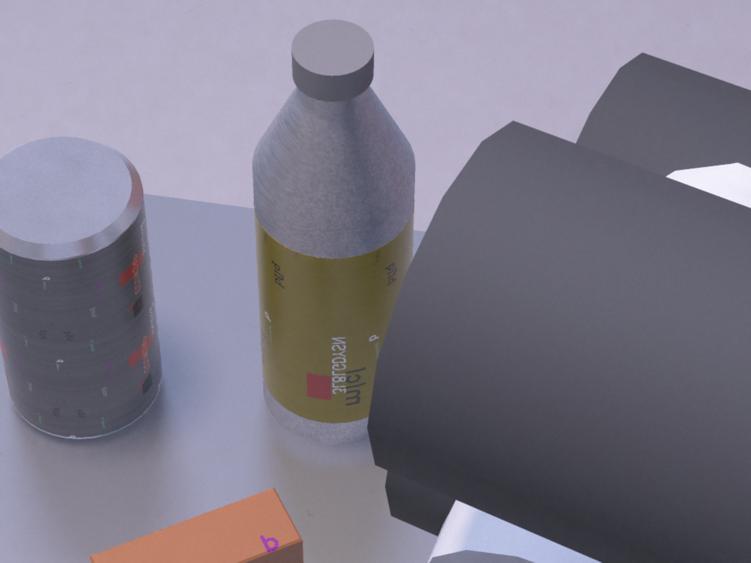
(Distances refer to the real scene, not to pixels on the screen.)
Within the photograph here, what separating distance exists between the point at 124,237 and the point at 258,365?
12.8 centimetres

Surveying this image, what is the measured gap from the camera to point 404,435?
1.893 feet

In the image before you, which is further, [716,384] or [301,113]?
[301,113]

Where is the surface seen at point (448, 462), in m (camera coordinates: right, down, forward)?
(0.020, 0.049, 0.574)

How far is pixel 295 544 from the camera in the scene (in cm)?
77.7

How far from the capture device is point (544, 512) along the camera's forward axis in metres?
0.571

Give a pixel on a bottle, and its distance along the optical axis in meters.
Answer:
(329, 235), 0.805 meters

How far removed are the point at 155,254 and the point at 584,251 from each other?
0.447 meters

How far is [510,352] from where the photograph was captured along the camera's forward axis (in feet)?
1.818

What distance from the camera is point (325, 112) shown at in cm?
78.2

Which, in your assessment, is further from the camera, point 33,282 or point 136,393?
point 136,393

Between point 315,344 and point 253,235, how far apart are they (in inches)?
5.49

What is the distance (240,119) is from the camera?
2.254 m

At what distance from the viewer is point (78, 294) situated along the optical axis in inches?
32.73

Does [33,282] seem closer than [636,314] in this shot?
No

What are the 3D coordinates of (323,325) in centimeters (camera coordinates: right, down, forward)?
(-2.1, 1.7, 84.5)

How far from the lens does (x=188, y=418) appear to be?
91.3 cm
